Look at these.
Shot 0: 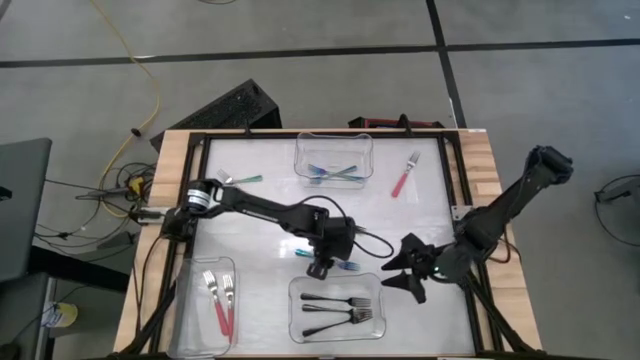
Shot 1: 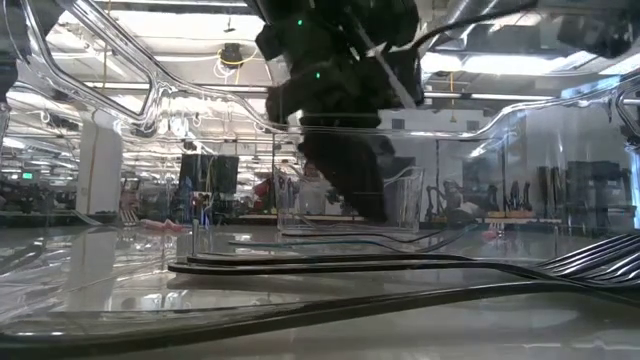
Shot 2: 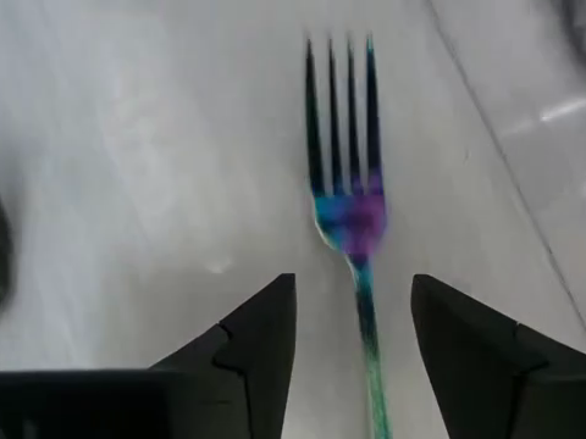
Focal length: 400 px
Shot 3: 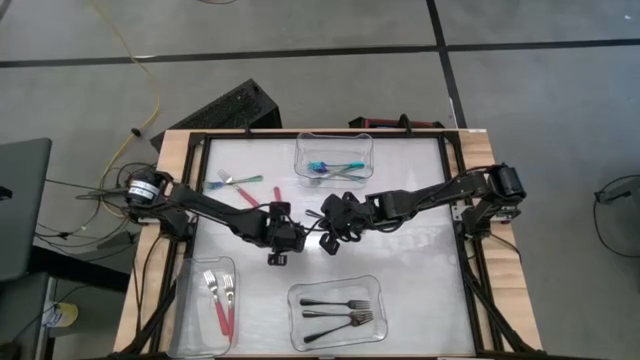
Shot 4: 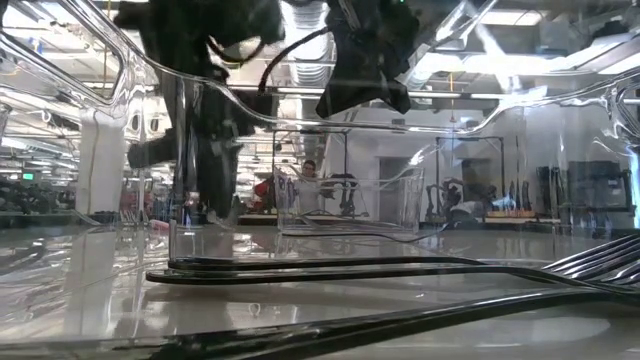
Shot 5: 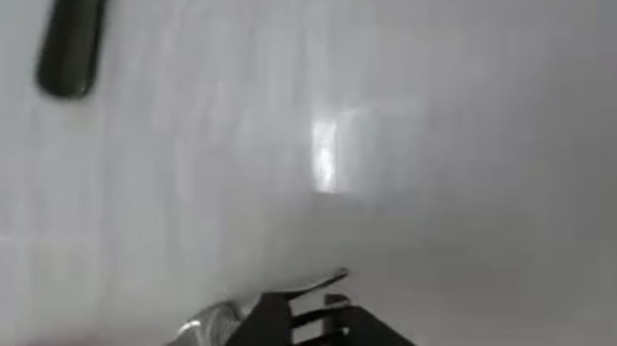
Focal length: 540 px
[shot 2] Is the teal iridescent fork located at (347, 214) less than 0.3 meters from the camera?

yep

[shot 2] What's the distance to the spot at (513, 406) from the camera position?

Its depth is about 0.059 meters.

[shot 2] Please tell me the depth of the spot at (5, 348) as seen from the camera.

Estimated at 0.145 meters.

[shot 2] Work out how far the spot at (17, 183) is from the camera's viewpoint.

The depth is 0.147 meters.

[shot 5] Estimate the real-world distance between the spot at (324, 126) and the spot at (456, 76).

About 0.035 meters, straight-line.

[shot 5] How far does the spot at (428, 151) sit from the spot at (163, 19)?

0.085 meters

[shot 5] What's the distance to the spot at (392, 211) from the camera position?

About 0.141 meters from the camera.

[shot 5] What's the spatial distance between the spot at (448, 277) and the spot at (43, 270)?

Close to 0.130 meters.

